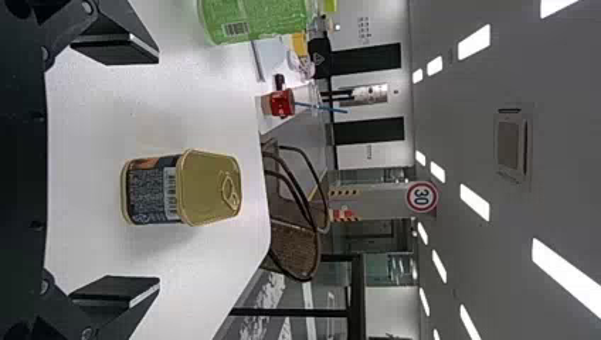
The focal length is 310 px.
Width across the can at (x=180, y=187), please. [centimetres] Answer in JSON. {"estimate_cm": 4.7}
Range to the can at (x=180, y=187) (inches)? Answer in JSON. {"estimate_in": 8.3}
